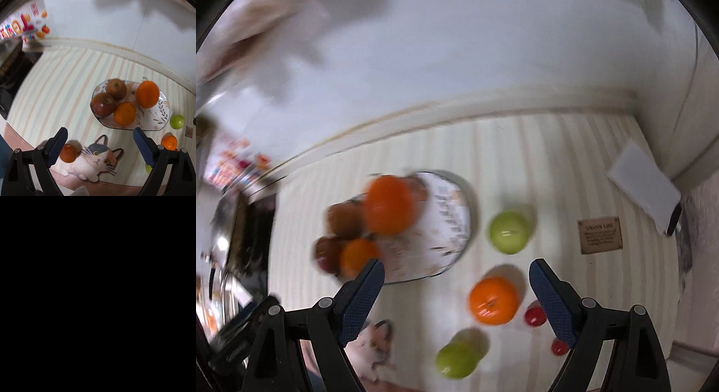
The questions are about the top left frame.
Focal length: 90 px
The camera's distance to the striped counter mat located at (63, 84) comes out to 32.4 cm.
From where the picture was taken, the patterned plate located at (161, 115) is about 26.6 cm away.
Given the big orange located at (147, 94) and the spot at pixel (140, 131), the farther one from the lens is the big orange located at (147, 94).
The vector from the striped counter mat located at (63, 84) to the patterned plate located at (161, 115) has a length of 37.4 cm.
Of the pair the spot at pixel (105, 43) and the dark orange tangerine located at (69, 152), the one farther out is the spot at pixel (105, 43).
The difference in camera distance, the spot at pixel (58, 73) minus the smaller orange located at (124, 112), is 11.9 cm.
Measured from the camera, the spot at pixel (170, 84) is 33.4 cm away.
